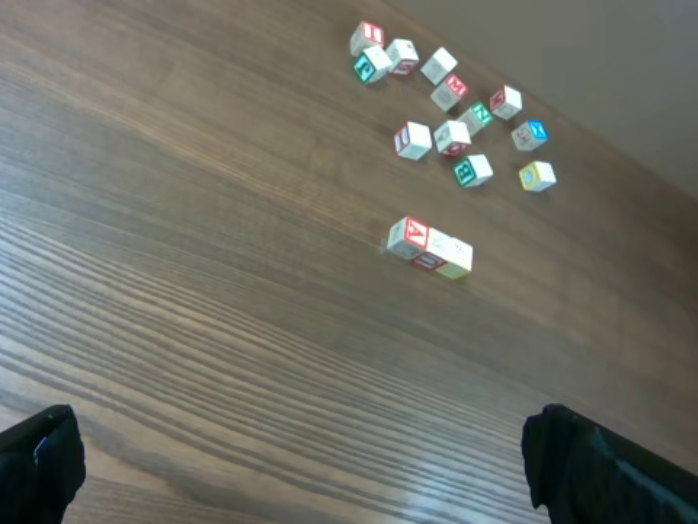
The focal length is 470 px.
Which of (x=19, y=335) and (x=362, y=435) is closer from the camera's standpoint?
(x=19, y=335)

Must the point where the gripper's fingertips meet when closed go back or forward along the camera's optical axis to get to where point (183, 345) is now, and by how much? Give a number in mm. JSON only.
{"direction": "forward", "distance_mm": 276}

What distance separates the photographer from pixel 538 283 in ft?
2.003

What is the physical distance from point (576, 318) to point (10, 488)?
65.0 centimetres

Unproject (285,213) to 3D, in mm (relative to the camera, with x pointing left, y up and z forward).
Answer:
(63, 48, 463)

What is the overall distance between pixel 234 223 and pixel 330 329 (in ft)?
0.437

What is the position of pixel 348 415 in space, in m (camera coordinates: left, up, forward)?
(0.002, -0.137, 0.421)

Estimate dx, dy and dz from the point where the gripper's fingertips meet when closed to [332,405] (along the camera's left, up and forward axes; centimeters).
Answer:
(0.7, -9.3, 32.2)

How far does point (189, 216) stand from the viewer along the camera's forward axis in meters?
0.412

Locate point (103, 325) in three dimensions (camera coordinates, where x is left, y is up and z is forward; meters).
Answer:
(0.188, -0.049, 0.347)

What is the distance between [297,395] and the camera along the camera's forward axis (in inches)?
15.93

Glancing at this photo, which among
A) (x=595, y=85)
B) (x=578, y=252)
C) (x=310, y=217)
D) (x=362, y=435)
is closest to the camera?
(x=362, y=435)

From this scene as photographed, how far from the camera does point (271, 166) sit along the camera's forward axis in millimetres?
473

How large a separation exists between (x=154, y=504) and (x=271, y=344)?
0.149 metres

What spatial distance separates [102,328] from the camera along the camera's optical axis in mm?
346

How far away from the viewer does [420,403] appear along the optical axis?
46.3 cm

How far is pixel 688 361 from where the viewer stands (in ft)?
2.332

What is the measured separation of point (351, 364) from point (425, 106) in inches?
14.28

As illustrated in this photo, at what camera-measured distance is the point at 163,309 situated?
0.373 m

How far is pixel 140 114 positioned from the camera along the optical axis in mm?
423

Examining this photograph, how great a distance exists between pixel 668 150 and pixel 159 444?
0.889 meters

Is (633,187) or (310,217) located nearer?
(310,217)

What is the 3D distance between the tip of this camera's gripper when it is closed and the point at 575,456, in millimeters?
49

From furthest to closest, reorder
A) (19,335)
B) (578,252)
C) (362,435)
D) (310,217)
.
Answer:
(578,252)
(310,217)
(362,435)
(19,335)

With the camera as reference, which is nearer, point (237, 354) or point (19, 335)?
point (19, 335)

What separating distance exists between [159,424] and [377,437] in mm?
191

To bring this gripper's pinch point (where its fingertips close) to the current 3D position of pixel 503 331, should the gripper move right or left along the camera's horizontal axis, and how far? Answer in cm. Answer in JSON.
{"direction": "right", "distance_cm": 18.3}
